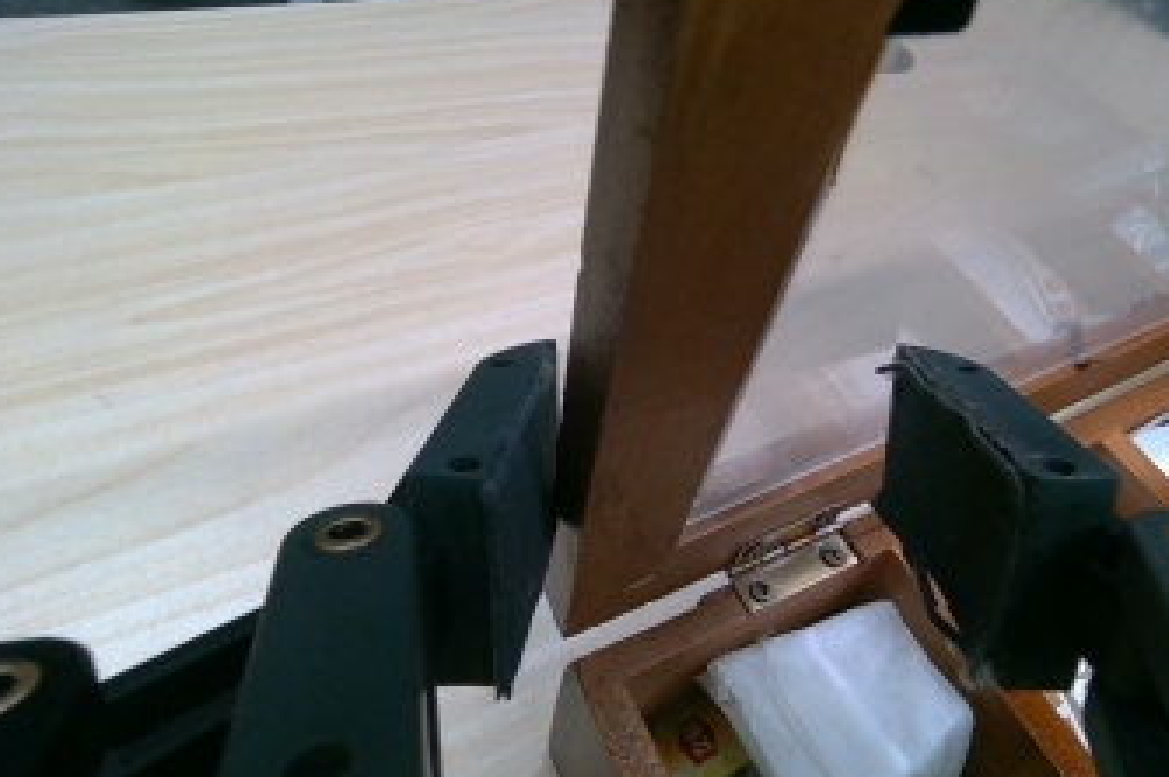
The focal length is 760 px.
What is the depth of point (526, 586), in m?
0.08
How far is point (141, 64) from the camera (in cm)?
28.0
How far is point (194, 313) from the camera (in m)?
0.21
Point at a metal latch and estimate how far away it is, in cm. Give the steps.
Position in the image: (782, 565)
Edges: (792, 525), (817, 583)
Span in the image = √((817 − 792)² + (583 − 525)²) = 63 px
Physical span ≈ 1.1 cm
Distance from the camera = focal length × physical span / span in the image = 760 × 1.1 / 63 = 13.3 cm
